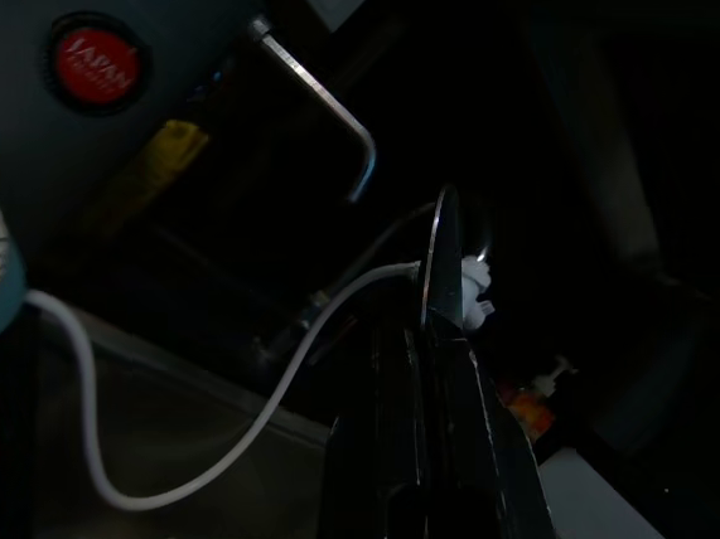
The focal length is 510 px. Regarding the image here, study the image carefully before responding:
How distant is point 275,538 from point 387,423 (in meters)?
0.67

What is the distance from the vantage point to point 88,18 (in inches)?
9.24

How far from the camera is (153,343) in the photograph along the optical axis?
467 millimetres

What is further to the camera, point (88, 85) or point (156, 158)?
point (156, 158)

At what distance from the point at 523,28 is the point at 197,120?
390 millimetres

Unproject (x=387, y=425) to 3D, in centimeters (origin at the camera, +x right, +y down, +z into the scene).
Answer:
(0.4, 2.2, 7.0)

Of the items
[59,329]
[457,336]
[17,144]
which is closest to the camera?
[457,336]

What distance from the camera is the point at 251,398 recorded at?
1.806 ft

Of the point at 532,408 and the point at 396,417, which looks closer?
the point at 396,417

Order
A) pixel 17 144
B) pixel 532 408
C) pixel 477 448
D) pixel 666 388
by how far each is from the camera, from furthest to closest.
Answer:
pixel 666 388 → pixel 532 408 → pixel 17 144 → pixel 477 448

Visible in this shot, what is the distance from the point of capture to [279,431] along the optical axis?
0.58 m

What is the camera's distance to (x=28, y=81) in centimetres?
23.6

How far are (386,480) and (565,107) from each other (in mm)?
685

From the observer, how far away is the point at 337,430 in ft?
0.24

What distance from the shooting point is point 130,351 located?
1.454ft

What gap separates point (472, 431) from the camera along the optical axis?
69 millimetres

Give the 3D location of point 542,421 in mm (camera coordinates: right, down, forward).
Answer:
(271, 225, 735)

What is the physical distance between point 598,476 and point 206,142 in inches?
31.06

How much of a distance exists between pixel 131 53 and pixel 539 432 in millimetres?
706

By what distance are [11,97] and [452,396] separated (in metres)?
0.26

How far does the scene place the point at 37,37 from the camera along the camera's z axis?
0.754ft

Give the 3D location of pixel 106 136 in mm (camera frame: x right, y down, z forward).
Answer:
(-135, -71, 269)

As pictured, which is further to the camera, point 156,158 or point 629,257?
point 629,257
